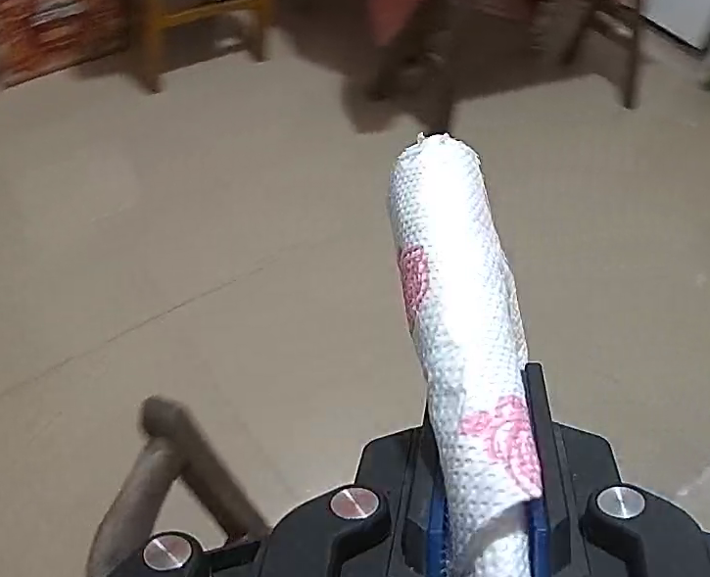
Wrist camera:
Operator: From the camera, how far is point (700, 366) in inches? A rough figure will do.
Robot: 43 inches.
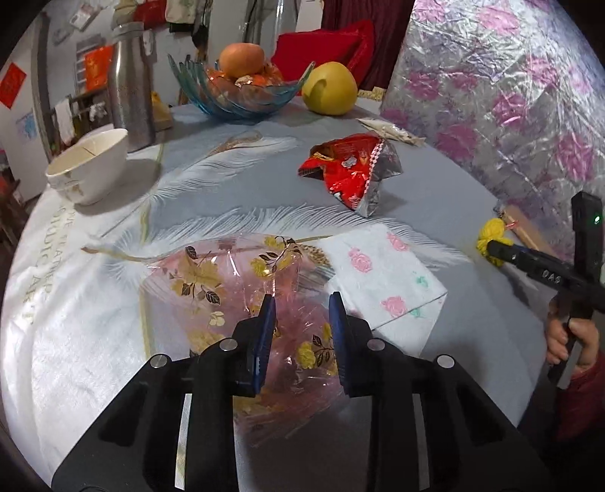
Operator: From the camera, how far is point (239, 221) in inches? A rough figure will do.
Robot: 8 inches.
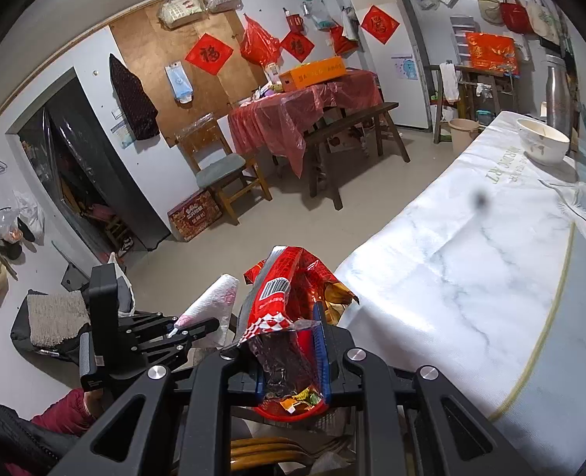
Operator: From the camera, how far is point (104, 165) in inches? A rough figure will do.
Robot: 59 inches.
